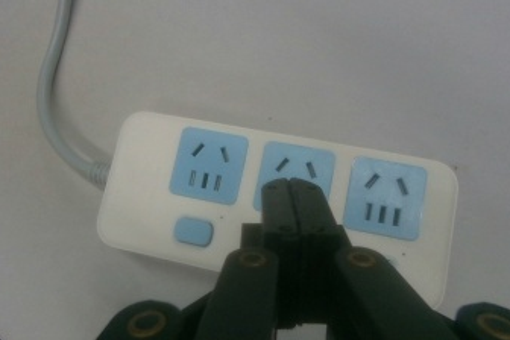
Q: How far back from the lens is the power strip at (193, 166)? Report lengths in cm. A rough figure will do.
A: 16 centimeters.
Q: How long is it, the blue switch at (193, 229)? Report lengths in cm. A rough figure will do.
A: 2 centimeters.
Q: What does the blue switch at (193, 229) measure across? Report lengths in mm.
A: 11 millimeters.
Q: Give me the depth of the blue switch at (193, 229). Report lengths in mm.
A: 153 millimeters.
